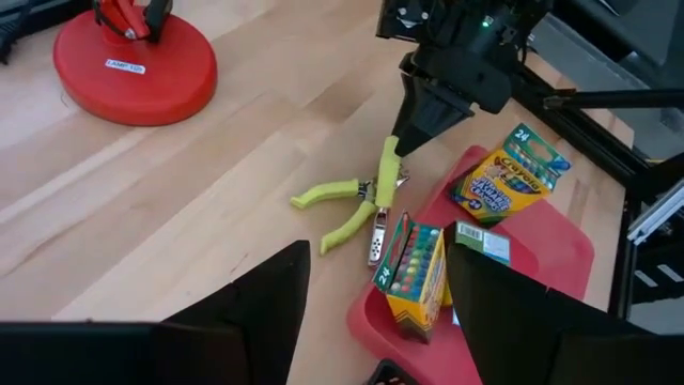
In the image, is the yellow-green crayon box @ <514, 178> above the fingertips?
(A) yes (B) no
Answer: A
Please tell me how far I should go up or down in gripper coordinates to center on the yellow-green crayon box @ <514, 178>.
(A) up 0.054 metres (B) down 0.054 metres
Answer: B
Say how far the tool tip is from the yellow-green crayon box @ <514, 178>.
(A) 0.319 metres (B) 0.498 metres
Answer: A
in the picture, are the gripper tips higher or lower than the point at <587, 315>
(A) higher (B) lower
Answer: A
